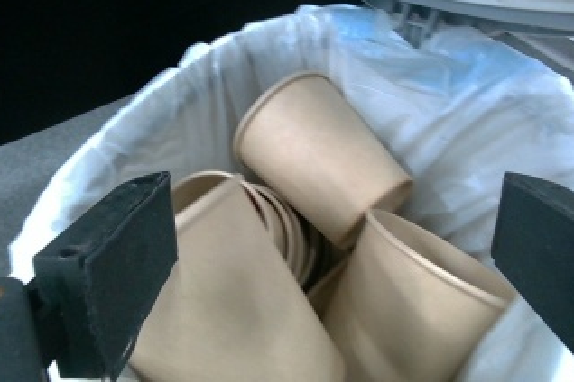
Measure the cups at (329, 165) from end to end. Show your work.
Physical span ≈ 8.3 cm
Opposite edges: (261, 97), (372, 208)
Span in pixels = sqrt((372 - 261)^2 + (208 - 97)^2) = 157 px
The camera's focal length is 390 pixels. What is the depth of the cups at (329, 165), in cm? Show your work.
Distance = focal length * physical span / span in pixels = 390 * 8.3 / 157 = 20.6 cm
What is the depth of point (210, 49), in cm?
20.8
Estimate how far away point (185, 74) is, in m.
0.200
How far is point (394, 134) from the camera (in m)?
0.216
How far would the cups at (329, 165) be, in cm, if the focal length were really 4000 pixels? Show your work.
Distance = focal length * physical span / span in pixels = 4000 * 8.3 / 157 = 211.5 cm
